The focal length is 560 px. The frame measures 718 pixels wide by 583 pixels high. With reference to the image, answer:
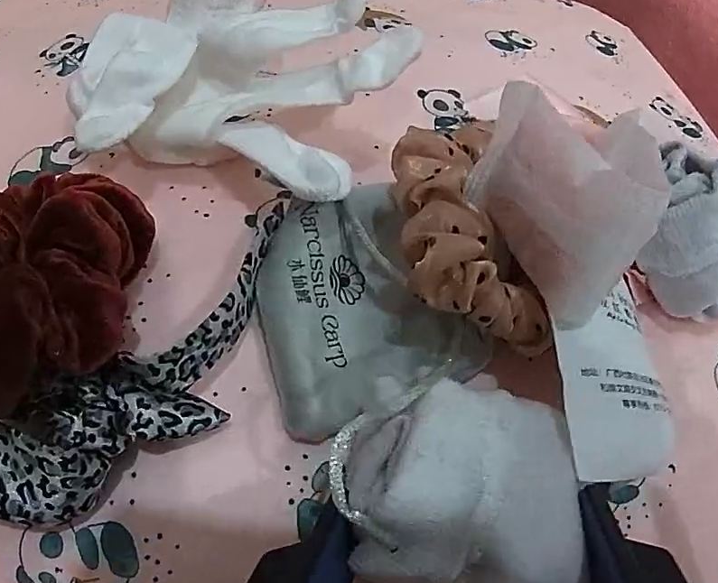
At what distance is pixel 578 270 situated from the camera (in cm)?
11.6

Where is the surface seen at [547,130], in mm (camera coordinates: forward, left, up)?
(115, -40, 37)

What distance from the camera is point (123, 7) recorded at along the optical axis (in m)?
0.238

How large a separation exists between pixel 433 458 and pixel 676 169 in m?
0.127

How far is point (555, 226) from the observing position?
11.6 cm

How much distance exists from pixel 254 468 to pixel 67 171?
0.126 meters

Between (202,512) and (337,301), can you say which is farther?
(337,301)

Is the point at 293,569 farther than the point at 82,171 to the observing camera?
No

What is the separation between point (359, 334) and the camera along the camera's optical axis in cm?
15.2

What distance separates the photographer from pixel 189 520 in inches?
4.81

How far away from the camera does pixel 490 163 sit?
12.8 centimetres

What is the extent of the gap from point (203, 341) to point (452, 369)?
0.222 ft

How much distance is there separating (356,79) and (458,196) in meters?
0.056

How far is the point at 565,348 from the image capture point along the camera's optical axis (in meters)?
0.120

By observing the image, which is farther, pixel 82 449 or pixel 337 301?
pixel 337 301

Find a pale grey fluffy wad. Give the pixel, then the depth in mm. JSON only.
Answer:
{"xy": [474, 490], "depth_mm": 96}

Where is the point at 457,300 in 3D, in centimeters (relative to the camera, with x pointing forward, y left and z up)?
(12.9, -2.3, -0.2)

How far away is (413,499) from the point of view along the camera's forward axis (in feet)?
0.309
